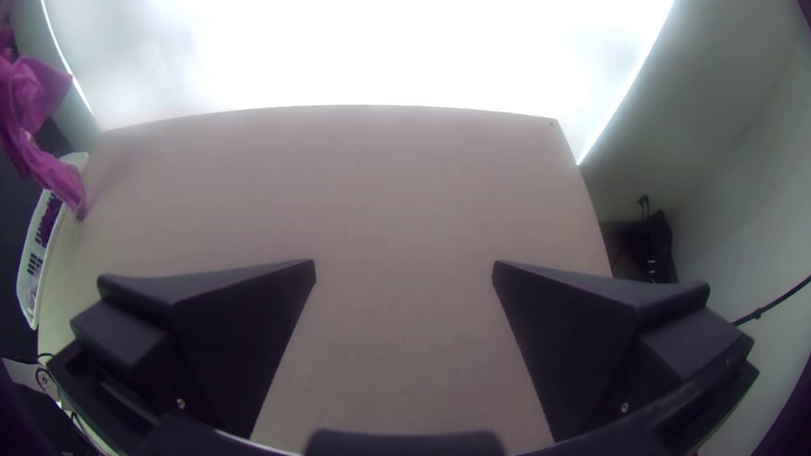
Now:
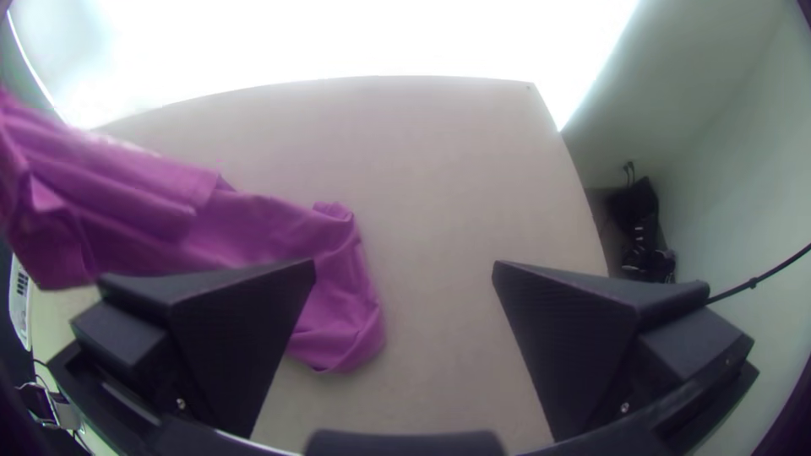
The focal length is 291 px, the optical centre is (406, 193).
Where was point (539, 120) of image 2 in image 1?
[559, 153]
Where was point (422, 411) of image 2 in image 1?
[437, 419]
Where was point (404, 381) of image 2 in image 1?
[422, 389]
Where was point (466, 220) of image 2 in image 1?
[488, 245]
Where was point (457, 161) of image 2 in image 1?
[482, 191]
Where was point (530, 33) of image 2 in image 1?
[553, 69]
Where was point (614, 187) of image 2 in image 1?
[629, 220]
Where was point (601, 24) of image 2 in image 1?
[620, 60]
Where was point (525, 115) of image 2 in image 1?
[546, 149]
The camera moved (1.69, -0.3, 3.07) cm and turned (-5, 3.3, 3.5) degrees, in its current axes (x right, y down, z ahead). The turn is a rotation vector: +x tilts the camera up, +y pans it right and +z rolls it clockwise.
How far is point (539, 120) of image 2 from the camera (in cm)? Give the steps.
In image 1: (559, 153)
Lens distortion: too large to triangulate
Estimated depth ≈ 44.5 cm
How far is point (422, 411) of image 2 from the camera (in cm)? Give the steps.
In image 1: (437, 419)
Lens distortion: too large to triangulate
Estimated depth ≈ 24.0 cm
